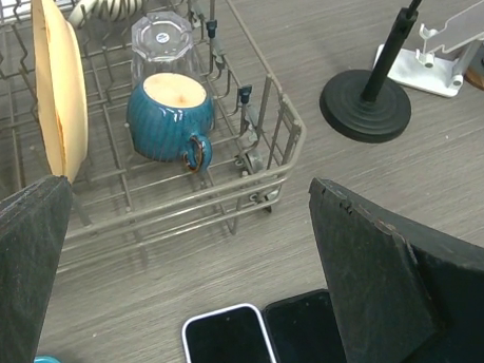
> If a printed copy of the photo were rotated by 180 degrees once, where would the black clamp stand near (363,103) be, right or left?
Left.
> Which way should the camera pan to push the black clamp stand near (363,103) further from the centre of the view, right or left?
Left.
